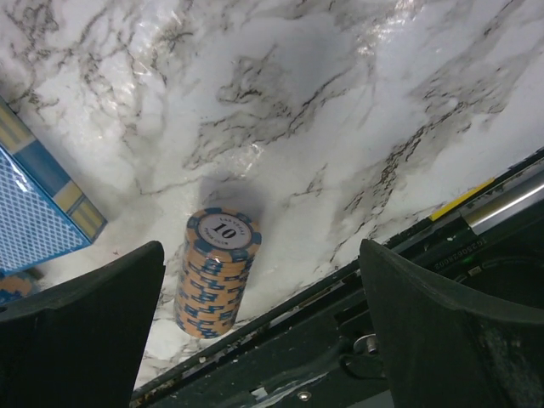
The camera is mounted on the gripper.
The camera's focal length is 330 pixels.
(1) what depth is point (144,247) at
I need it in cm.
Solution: 13.4
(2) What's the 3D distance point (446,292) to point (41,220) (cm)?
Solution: 18.7
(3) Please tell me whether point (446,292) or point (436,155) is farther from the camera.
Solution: point (436,155)
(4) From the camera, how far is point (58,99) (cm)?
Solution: 15.7
